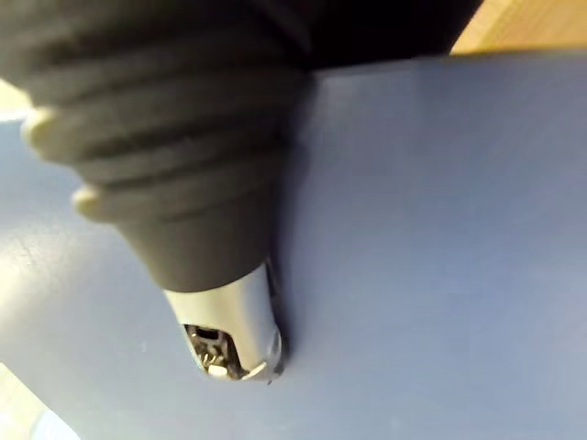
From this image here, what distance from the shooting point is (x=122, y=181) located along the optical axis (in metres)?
0.091

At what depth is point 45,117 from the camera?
0.290ft

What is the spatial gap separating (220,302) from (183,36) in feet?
0.305

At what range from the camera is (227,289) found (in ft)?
0.378

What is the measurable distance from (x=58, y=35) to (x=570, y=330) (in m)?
0.260

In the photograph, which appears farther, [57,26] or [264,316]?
[264,316]

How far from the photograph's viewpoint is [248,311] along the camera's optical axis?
0.411 ft

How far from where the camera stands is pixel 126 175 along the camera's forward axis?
93 millimetres

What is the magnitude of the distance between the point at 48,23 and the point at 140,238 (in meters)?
0.065

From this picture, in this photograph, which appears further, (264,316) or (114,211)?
(264,316)

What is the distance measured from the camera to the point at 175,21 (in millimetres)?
72

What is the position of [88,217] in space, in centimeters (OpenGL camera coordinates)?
(-6.4, 0.4, -9.0)

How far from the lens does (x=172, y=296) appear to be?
4.40 inches

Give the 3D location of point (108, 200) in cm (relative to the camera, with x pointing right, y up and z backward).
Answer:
(-5.3, 0.9, -8.3)

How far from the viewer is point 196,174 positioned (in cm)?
8.5

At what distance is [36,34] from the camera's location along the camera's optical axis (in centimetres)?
7.4

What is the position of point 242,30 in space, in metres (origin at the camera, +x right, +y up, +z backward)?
(-0.012, 0.057, -0.078)

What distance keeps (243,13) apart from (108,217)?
0.074 metres

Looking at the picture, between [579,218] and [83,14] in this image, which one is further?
[579,218]

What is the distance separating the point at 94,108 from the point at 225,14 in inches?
1.90

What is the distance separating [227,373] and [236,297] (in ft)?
0.155
